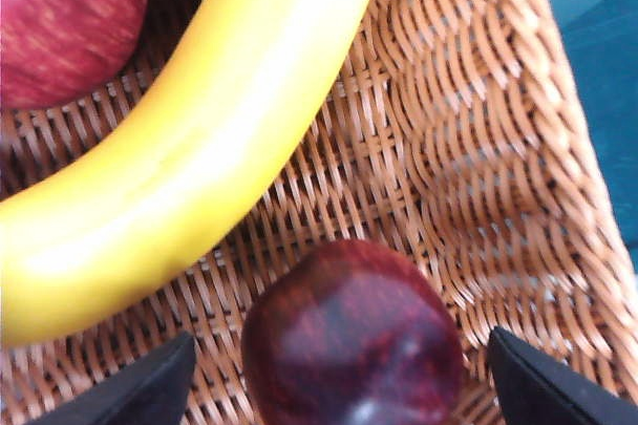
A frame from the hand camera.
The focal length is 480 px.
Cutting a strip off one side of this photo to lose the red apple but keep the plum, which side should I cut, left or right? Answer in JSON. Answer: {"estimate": "left"}
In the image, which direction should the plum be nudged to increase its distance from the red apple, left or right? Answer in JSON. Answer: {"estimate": "right"}
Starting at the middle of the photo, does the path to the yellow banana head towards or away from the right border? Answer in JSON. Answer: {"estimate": "away from"}
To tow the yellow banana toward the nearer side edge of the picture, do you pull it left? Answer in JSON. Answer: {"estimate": "yes"}
